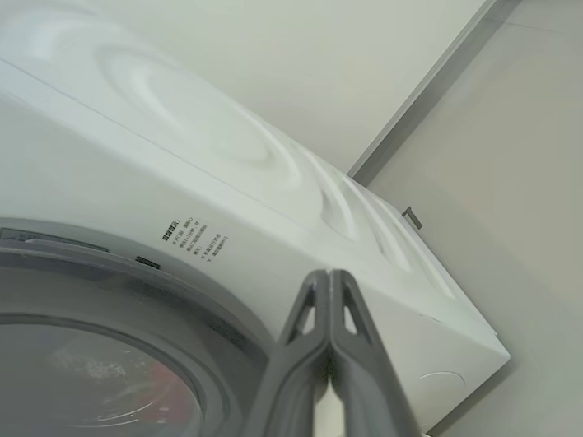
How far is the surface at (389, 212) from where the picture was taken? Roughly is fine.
Approximately 70 centimeters.
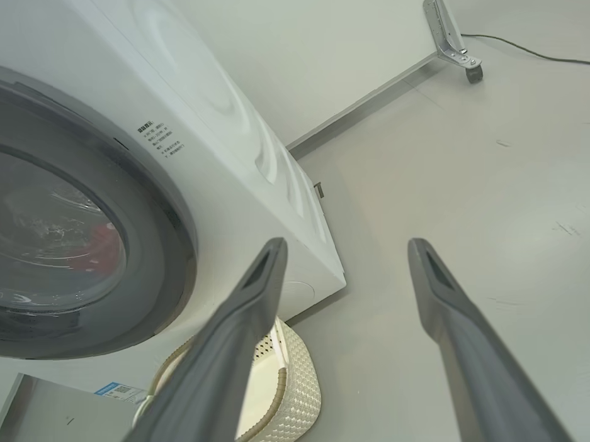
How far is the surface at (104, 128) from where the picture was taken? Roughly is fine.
Approximately 33 centimeters.
